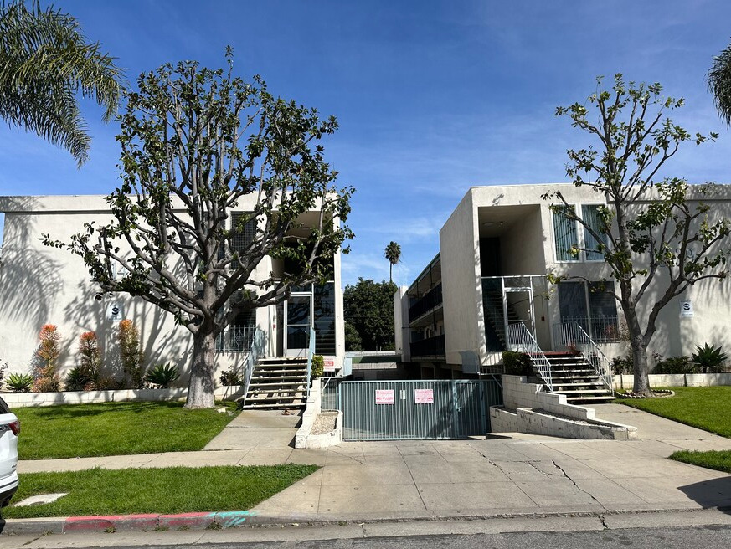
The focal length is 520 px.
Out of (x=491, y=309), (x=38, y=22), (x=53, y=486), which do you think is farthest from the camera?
(x=491, y=309)

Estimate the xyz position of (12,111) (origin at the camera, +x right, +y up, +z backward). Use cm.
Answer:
(-955, 441, -1404)

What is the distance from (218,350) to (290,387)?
4.04m

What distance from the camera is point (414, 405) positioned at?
1612 cm

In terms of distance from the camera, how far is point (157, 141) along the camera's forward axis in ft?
44.7

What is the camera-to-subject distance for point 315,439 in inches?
388

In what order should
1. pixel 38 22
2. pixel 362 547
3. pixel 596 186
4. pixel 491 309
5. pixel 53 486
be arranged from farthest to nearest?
pixel 491 309
pixel 596 186
pixel 38 22
pixel 53 486
pixel 362 547

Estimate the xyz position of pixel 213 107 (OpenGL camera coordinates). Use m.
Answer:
(-4.32, 4.73, -14.69)

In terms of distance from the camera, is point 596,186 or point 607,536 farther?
point 596,186

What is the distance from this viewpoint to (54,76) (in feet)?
43.1

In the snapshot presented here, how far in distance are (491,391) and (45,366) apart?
1543cm

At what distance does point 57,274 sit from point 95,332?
263 centimetres

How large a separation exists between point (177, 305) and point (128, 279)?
4.56 ft

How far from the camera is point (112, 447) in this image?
1001 centimetres

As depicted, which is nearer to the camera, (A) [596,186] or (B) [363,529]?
(B) [363,529]

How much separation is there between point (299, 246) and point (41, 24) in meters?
8.72

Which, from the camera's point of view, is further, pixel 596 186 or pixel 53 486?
pixel 596 186

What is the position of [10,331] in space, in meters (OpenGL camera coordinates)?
(-12.69, -2.05, -18.53)

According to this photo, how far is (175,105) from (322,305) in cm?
962

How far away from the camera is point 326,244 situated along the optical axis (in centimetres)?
1541

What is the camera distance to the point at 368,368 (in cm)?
4391

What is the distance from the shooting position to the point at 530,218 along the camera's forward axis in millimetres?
19984

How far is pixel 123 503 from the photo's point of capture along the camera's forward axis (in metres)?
6.36
